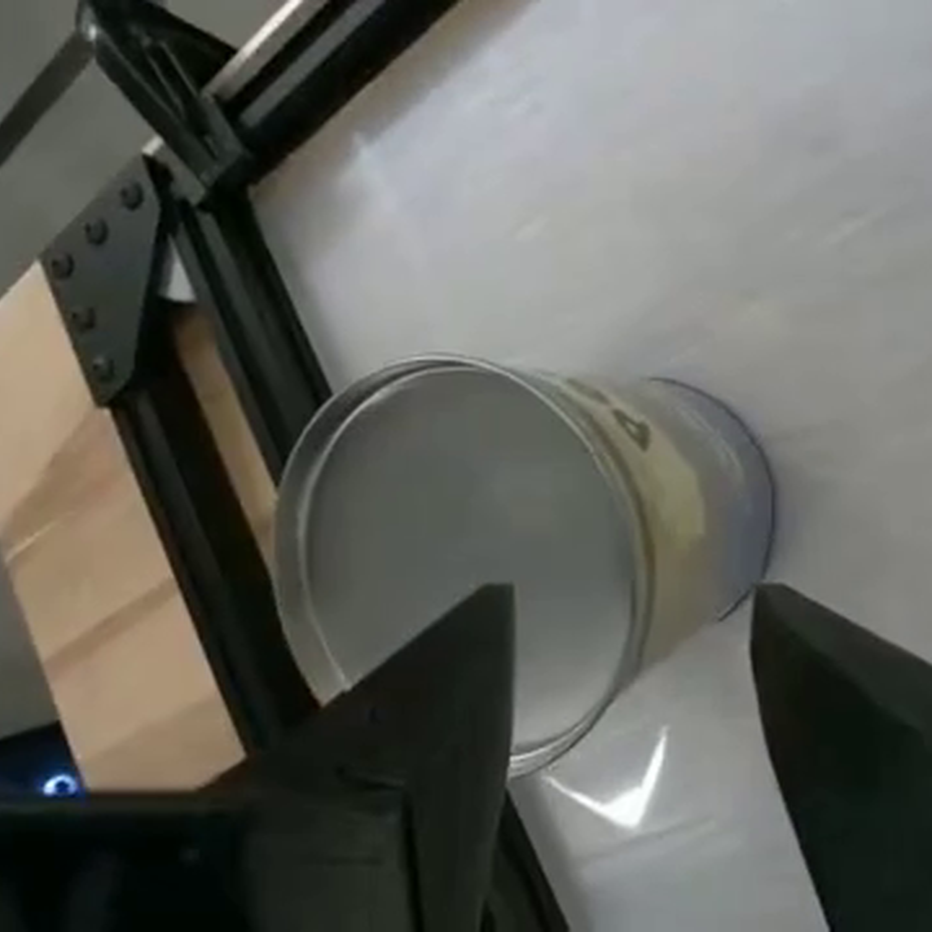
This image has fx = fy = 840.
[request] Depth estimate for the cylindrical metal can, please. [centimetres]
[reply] 11.4
